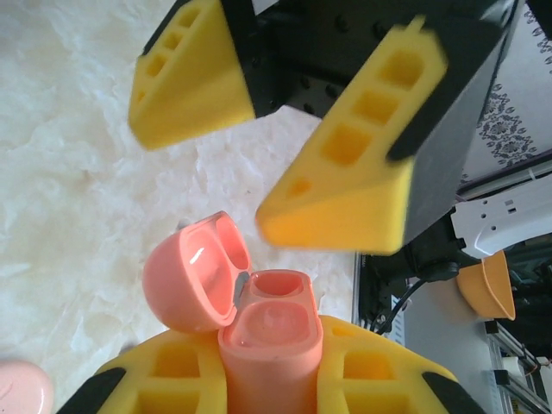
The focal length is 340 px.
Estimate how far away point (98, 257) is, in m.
0.26
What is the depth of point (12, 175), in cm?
23.9
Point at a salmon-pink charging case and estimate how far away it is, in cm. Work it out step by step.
Position in the image: (192, 271)
Edges: (178, 232), (221, 327)
Apparent span = √((221 − 178)² + (327 − 232)²) = 104 px
Real span ≈ 2.0 cm
Distance = focal length × real span ÷ apparent span = 340 × 2.0 ÷ 104 = 6.5 cm
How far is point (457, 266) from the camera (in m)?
0.43
